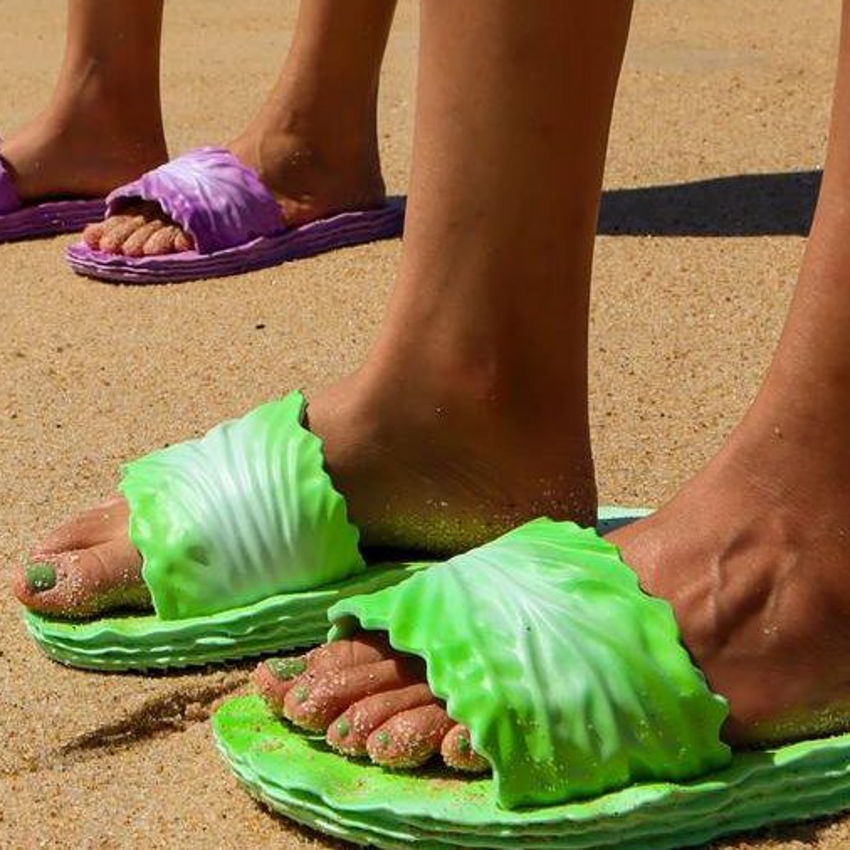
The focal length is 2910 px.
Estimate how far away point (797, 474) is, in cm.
103.3
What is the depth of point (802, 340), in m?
1.02
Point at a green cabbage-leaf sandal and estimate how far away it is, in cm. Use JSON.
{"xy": [583, 721], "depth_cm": 100.4}
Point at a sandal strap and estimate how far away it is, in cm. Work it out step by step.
Location: (239, 514)
Opposite edges: (138, 548), (331, 484)
Span in pixels = sqrt((331 - 138)**2 + (548 - 484)**2) = 203 px
True span ~ 8.1 cm
Depth = focal length * true span / span in pixels = 2910 * 8.1 / 203 = 116.1 cm
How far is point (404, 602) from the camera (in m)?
1.06
